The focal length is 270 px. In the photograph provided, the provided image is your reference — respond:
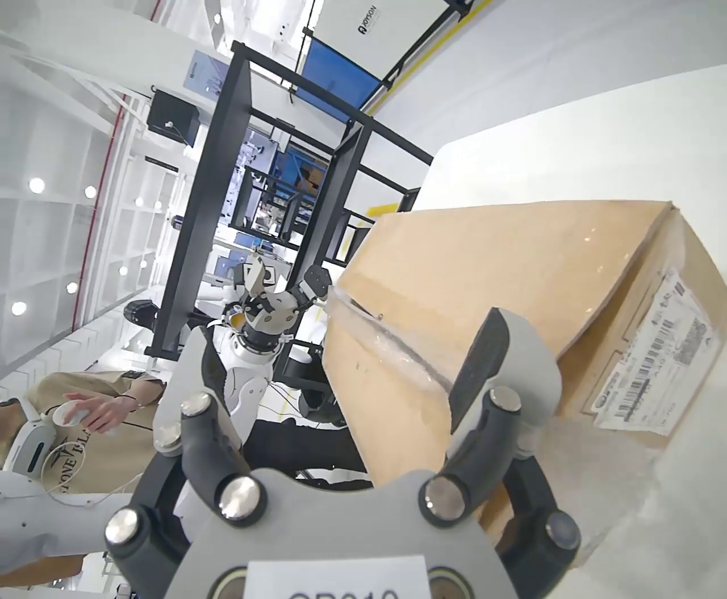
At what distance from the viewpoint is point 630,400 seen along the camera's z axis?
0.134 m

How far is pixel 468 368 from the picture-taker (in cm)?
9.1

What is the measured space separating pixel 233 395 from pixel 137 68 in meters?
4.230

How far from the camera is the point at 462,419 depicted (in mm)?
80

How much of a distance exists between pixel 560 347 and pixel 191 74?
4.301 meters

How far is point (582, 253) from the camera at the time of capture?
127 mm

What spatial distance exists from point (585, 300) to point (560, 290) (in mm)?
14

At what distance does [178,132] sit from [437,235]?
4103 millimetres

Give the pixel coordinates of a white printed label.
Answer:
(654, 362)

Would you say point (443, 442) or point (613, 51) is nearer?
point (443, 442)

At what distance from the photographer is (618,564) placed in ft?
0.588

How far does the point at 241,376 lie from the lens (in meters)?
0.438

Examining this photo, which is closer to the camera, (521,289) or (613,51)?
(521,289)

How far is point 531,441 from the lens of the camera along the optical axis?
74mm

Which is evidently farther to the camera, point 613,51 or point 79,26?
point 79,26

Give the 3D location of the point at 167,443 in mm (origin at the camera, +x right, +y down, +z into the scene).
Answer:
(-50, 39, 73)

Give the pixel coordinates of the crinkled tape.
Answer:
[392,340]

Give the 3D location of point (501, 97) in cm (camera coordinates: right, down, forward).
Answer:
(77.4, -105.2, 135.1)

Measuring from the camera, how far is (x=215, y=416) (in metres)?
0.075
